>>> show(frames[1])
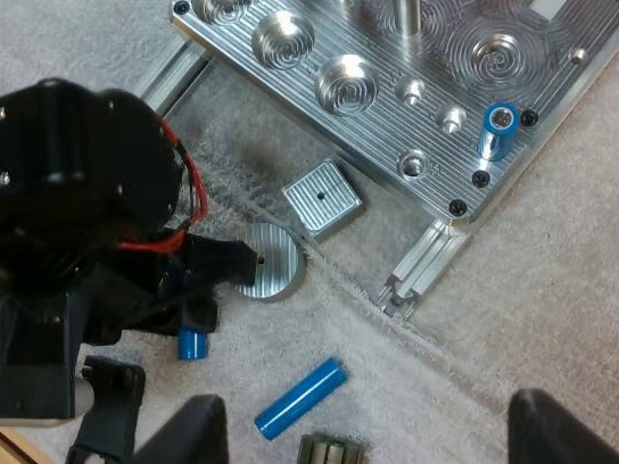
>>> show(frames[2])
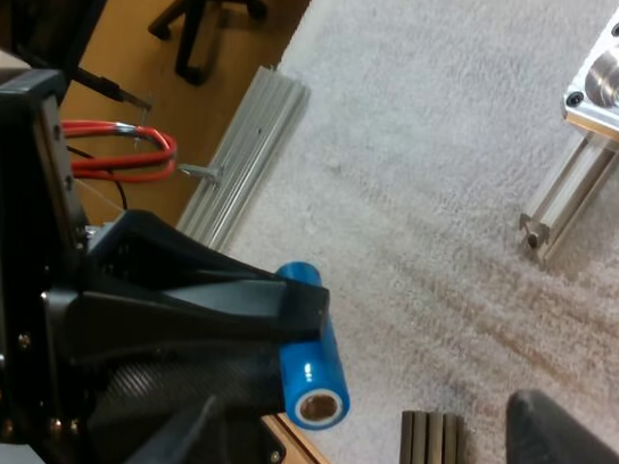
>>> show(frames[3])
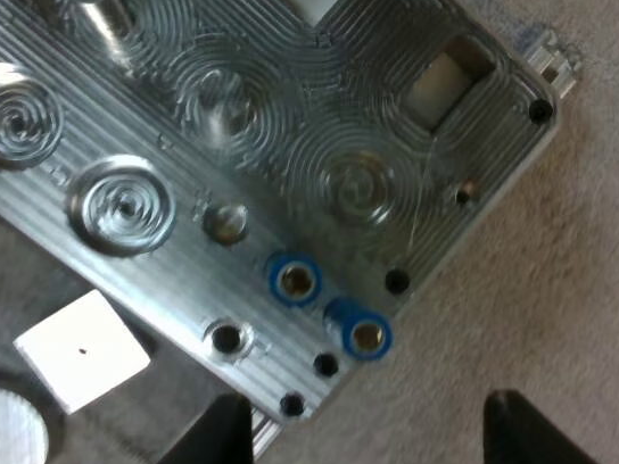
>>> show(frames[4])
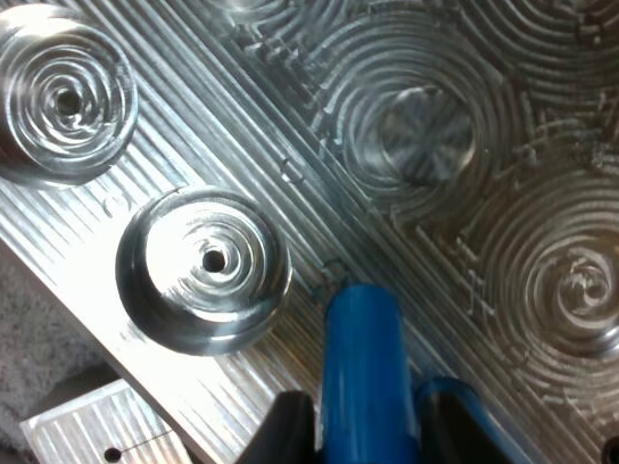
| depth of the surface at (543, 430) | 6.6 inches |
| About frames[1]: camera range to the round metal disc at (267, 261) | 17.6 inches |
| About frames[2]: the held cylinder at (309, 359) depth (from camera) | 7.9 inches |
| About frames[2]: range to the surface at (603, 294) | 16.2 inches |
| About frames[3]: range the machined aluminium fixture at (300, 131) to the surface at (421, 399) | 6.1 inches |
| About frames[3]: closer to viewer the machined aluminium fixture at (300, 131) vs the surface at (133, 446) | The machined aluminium fixture at (300, 131) |
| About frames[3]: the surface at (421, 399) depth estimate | 13.6 inches |
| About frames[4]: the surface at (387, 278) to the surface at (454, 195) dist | 1.0 inches |
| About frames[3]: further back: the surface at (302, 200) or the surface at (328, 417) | The surface at (328, 417) |
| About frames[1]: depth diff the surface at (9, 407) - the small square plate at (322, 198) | -5.3 inches |
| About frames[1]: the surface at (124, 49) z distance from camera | 20.7 inches |
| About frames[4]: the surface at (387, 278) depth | 6.4 inches |
